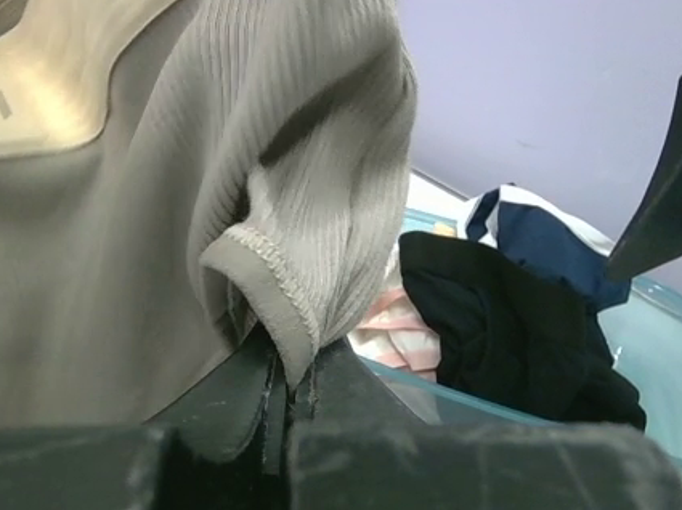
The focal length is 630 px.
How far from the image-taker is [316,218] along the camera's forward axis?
11.5 cm

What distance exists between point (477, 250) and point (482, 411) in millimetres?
142

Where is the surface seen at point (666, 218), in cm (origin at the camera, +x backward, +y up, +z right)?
(-34.7, 2.0, 18.0)

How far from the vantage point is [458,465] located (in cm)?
3.3

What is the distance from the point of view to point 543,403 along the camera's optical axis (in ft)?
1.464

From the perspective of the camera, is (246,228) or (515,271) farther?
(515,271)

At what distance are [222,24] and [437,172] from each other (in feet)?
2.701

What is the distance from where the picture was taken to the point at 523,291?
19.11 inches

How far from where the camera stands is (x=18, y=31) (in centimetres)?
17.1

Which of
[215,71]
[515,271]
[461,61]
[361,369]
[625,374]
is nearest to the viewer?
[361,369]

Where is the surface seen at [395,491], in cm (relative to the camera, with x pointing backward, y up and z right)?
(-3.2, -1.2, 0.3)

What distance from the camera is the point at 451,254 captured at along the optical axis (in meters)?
0.509

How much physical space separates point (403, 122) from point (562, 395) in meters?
0.372

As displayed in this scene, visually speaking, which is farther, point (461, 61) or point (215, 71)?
point (461, 61)

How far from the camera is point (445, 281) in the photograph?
49.6cm

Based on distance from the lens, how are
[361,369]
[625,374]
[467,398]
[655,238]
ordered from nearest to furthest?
[361,369]
[655,238]
[467,398]
[625,374]

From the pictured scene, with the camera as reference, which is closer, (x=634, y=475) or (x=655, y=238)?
(x=634, y=475)

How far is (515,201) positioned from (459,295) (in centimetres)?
15.1

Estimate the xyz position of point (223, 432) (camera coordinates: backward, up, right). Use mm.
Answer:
(-74, -21, -14)

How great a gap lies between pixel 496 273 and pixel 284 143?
407 millimetres

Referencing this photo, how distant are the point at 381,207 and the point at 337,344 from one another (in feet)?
0.096

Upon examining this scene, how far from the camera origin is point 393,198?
127 mm

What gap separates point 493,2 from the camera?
0.773 meters
